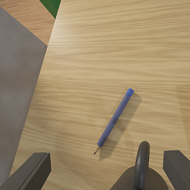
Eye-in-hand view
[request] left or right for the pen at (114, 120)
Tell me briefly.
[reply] The pen at (114, 120) is positioned to the gripper's right.
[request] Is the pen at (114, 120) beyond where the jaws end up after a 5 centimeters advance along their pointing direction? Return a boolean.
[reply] True
